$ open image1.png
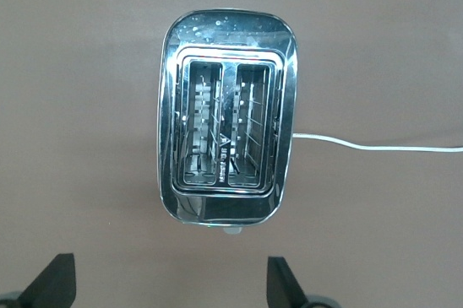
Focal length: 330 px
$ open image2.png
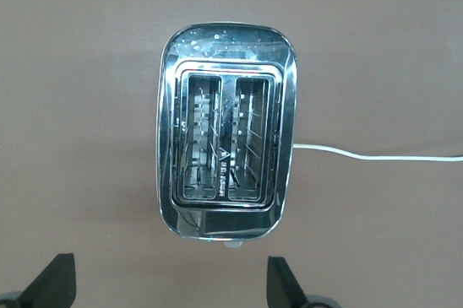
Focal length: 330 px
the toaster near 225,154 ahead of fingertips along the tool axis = 206 millimeters.
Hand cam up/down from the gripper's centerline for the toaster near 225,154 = Up.
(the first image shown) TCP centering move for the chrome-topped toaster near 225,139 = 46 millimeters to the right and 41 millimeters up.
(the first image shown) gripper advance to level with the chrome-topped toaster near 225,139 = 212 millimeters.
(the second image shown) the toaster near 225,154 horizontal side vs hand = Right.
